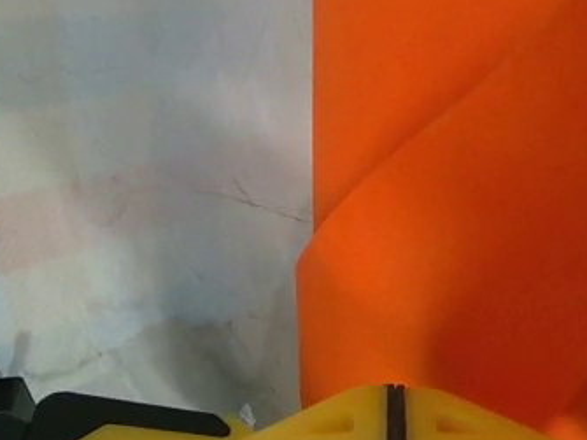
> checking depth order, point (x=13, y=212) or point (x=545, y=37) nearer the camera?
point (x=545, y=37)
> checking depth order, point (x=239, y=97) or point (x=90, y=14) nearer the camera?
point (x=239, y=97)
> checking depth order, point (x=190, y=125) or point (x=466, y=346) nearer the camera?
point (x=466, y=346)
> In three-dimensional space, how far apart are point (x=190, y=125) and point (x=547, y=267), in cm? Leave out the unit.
10.0
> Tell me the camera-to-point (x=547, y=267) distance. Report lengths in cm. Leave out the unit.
8.6
